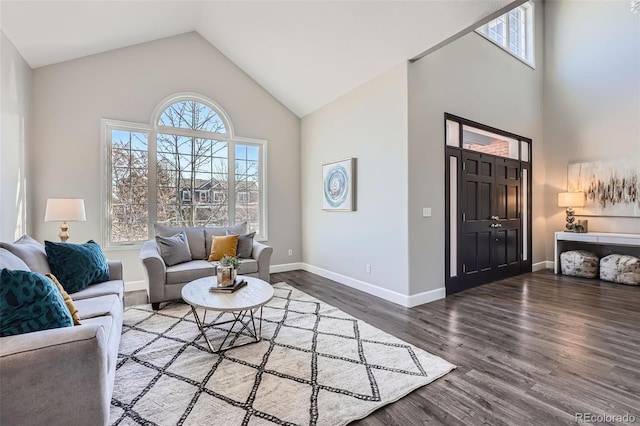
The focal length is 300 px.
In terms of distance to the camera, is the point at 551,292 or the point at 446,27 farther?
the point at 551,292

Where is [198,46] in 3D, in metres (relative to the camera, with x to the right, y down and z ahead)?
(-1.97, -2.70, 4.84)

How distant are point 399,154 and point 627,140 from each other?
4381 mm

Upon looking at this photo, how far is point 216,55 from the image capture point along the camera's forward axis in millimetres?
4980

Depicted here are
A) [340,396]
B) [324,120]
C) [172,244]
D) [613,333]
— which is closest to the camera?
[340,396]

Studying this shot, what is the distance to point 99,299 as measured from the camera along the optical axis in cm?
230

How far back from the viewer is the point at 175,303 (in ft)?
12.2

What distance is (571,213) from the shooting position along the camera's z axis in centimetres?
545

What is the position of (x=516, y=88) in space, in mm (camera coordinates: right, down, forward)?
(3497, -2215, 5297)

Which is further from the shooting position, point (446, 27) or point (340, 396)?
point (446, 27)

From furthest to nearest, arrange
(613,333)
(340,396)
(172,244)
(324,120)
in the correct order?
(324,120) > (172,244) > (613,333) > (340,396)

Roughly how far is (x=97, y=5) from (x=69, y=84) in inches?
51.7

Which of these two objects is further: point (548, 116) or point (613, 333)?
point (548, 116)

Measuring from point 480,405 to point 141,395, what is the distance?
6.87ft

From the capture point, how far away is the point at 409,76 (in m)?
3.57

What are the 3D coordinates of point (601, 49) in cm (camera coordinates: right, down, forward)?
(500, -290, 529)

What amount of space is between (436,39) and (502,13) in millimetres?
609

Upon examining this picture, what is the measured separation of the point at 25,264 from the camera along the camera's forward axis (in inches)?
83.4

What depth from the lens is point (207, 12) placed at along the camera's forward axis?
421cm

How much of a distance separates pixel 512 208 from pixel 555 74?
3017 millimetres

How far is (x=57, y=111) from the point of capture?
3.90 m

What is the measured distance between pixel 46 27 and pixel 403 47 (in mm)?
3923

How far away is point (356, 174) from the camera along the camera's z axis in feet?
14.4
